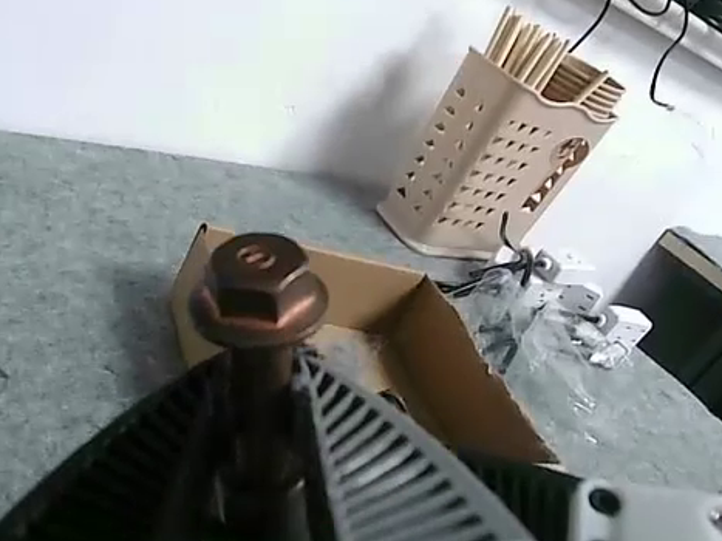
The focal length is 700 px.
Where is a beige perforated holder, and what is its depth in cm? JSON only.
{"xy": [498, 149], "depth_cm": 54.7}
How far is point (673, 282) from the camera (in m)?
1.06
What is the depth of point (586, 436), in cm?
44.7
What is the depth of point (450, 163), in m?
0.56
